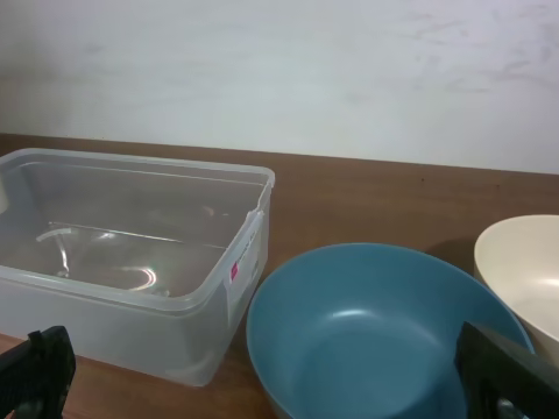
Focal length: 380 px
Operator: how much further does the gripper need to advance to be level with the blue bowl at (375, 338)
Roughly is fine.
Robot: about 16 centimetres
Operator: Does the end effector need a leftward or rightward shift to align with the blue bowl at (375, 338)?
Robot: right
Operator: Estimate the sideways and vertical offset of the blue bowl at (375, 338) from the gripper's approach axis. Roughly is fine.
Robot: right: 9 centimetres and down: 15 centimetres
